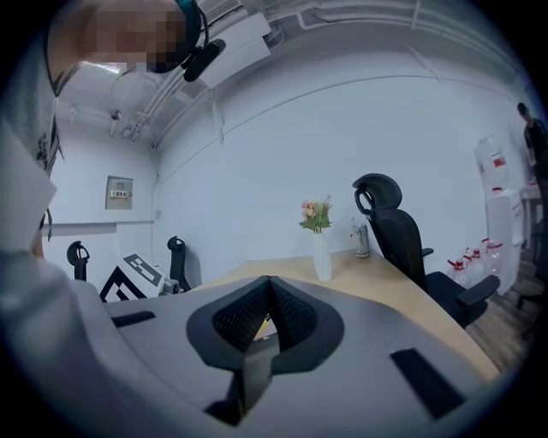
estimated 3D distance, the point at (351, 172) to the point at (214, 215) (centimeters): 132
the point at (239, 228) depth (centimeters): 118
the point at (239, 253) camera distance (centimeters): 118
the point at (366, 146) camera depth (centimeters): 77
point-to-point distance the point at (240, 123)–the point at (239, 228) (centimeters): 112
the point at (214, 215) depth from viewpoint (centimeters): 131
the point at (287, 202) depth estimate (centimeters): 101
